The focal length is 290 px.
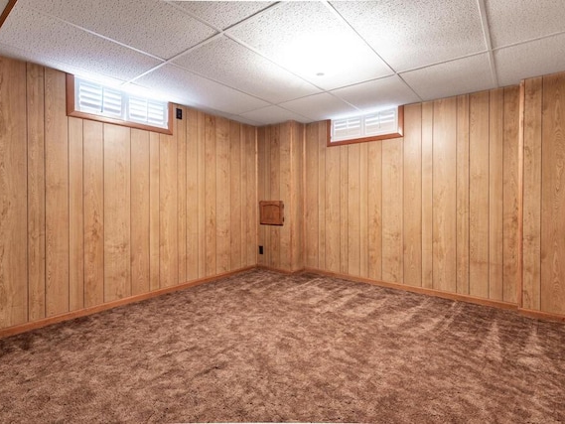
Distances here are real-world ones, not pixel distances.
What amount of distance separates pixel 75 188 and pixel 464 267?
4.20 meters

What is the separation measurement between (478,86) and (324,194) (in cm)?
223

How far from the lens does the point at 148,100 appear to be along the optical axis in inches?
134

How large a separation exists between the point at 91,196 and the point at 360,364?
9.47ft

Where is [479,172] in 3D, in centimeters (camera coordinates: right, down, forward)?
(217, -44, 328)

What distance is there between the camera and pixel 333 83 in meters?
3.02

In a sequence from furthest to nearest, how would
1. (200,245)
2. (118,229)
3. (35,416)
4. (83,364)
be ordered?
(200,245), (118,229), (83,364), (35,416)

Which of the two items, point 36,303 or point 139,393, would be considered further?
point 36,303

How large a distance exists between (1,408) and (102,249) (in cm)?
163

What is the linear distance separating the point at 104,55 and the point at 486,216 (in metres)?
3.99

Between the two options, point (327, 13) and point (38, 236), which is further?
point (38, 236)

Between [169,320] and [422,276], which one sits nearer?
[169,320]

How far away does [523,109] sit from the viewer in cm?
292

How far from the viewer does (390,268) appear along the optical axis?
387 cm

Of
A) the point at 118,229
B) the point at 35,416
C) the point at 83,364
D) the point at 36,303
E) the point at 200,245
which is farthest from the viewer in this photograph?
the point at 200,245

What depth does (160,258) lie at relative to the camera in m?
3.54

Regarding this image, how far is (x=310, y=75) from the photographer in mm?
2818

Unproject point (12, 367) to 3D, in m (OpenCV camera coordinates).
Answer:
(-1.83, 1.05, 1.97)

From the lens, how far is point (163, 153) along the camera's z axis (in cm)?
356

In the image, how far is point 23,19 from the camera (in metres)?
1.88

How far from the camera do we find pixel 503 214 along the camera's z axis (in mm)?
3156

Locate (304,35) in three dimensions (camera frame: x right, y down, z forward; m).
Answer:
(0.16, -1.26, 2.11)

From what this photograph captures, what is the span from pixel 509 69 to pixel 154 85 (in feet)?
11.1
